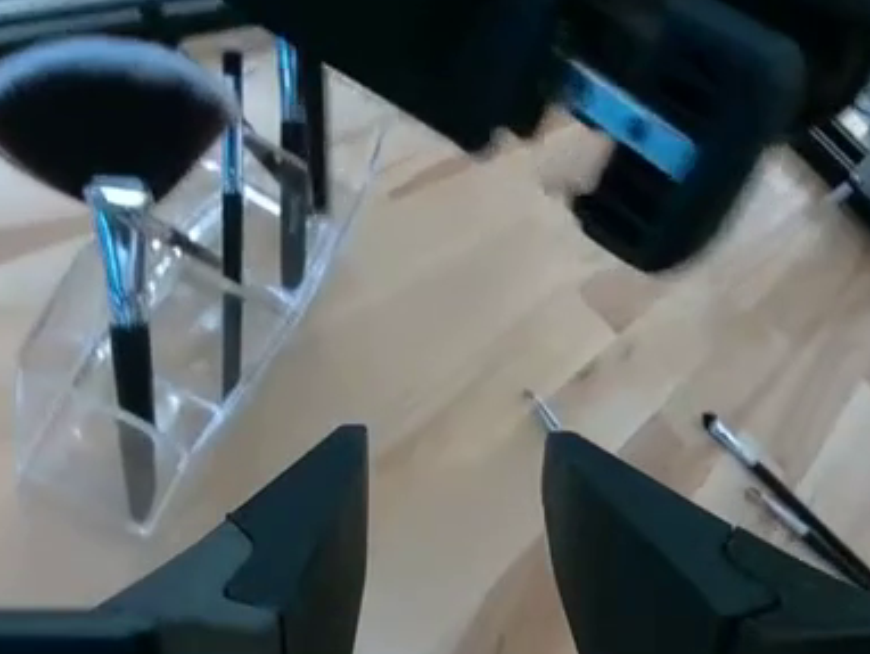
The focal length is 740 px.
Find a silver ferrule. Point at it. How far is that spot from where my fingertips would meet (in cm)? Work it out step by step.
Where the fingertips would meet: pixel (471, 469), depth ≈ 11.0 cm
Silver ferrule: pixel (117, 197), depth ≈ 21.3 cm
Ahead = object depth − fingertip depth = 21.3 − 11.0 = 10.3 cm
Right of the fingertips ≈ -9.3 cm
Down from the fingertips ≈ -6.0 cm
Straight-line distance = √(ahead² + right² + down²) = √(10.3² + (-9.3)² + (-6.0)²) = 15.1 cm
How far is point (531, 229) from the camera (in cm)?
44.5
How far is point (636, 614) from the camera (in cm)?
7.6
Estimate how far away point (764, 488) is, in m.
0.409
